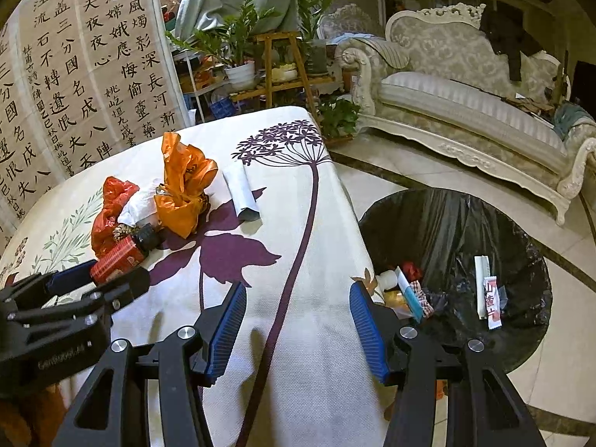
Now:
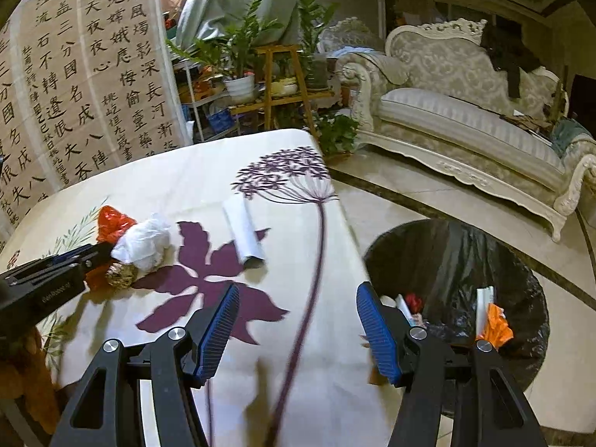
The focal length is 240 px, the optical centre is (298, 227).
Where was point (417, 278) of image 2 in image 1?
[416, 246]
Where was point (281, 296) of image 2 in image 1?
[274, 244]
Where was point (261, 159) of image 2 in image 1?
[260, 132]
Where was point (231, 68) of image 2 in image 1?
[231, 56]
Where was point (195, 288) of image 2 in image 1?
[194, 243]
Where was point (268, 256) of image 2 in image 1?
[263, 211]
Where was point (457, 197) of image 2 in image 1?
[460, 178]
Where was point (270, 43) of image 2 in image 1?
[268, 31]
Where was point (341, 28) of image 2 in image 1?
[341, 15]
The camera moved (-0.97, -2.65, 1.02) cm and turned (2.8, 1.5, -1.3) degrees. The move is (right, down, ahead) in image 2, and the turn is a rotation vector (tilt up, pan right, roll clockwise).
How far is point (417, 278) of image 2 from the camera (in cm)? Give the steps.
Same point in image 1: (416, 246)
Lens distortion: too large to triangulate
Depth by eye: about 31.3 cm
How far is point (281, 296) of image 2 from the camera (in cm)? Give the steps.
Same point in image 1: (274, 244)
Lens distortion: small
With the camera's turn undone = (274, 244) rotated by (-2.8, -1.5, 1.3) degrees = (267, 255)
Disparity in y = 255 - 296 = -41 px
Pixels from centre = 255 - 227 = 28 px
Depth = (focal length * move down - pixels from centre * move ahead) / disparity = (240 * (-2.65) - 28 * 1.02) / (-41) = (-636 - 28.56) / (-41) = -664.56 / (-41) = 16.2 cm
